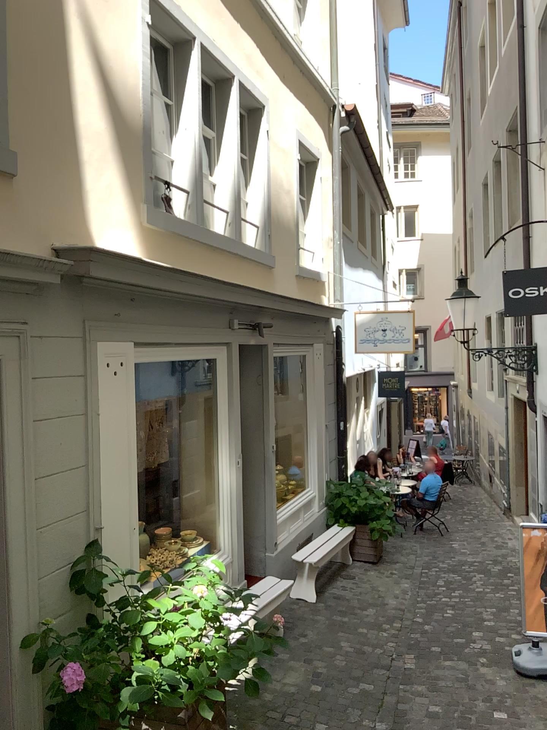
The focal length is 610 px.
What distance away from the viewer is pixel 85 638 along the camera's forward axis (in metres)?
3.23

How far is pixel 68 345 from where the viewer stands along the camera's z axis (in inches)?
137

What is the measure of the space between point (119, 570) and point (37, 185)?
7.33 ft

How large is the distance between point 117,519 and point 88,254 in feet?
5.60

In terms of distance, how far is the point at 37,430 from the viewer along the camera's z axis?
323 cm

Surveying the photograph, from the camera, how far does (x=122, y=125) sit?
13.3ft

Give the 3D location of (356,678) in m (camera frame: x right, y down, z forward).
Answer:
(0.62, 2.38, 4.59)

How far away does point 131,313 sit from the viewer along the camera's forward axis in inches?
162

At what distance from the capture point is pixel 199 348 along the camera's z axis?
4.91 m

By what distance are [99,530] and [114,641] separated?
743 millimetres

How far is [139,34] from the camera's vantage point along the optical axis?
13.8 ft

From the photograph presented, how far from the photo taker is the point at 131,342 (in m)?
4.11

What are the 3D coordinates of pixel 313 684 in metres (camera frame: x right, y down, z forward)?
(0.29, 2.38, 4.50)

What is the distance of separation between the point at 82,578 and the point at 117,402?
109 cm

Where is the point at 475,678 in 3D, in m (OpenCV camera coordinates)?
(1.52, 2.38, 4.59)

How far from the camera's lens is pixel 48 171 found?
3.33m

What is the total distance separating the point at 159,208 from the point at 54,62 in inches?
50.2
